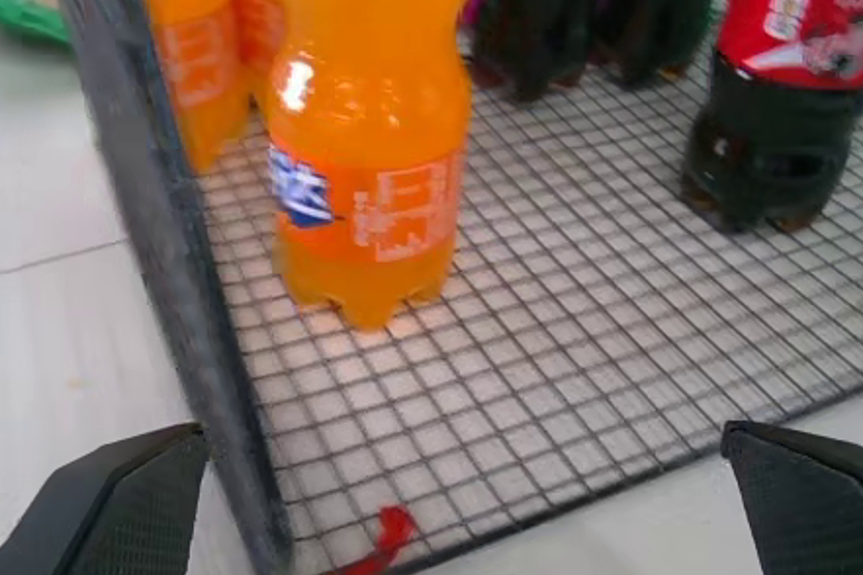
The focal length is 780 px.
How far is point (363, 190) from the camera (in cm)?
22.3
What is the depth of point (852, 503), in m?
0.075
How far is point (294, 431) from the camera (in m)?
0.240
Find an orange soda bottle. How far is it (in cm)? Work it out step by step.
Pixel: (368, 116)
Edges: (264, 113), (468, 118)
Size in the image = √((468 − 264)² + (118 − 113)²) = 204 px
Physical size ≈ 5.9 cm
Distance = focal length × physical size ÷ size in the image = 780 × 5.9 ÷ 204 = 22.6 cm
